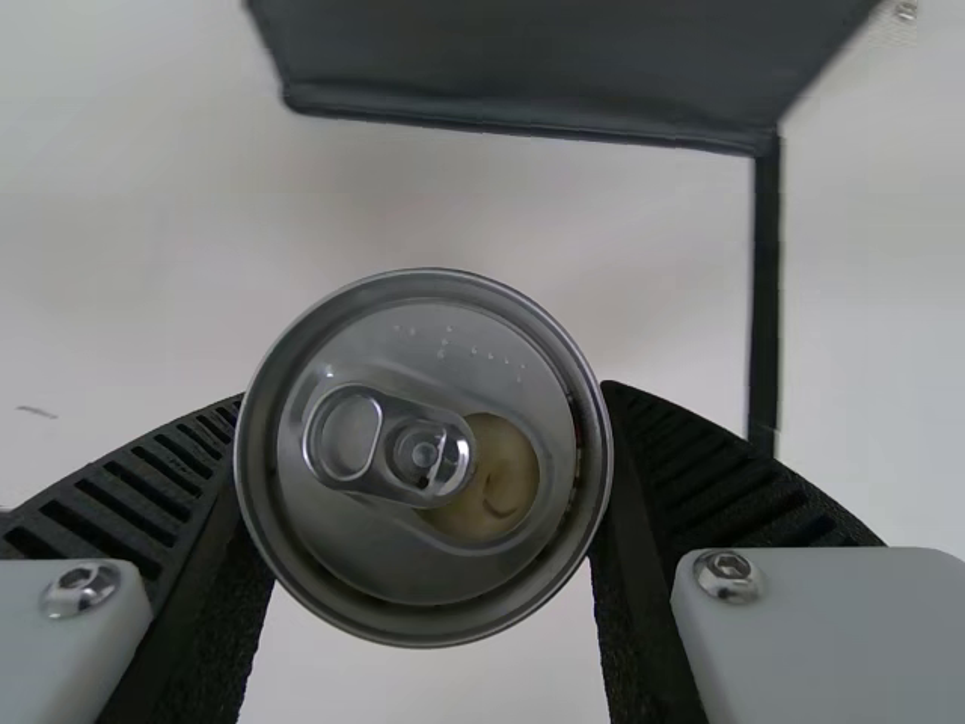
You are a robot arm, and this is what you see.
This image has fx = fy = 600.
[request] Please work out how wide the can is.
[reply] 5.6 centimetres.
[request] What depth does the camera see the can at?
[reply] 8.4 centimetres.
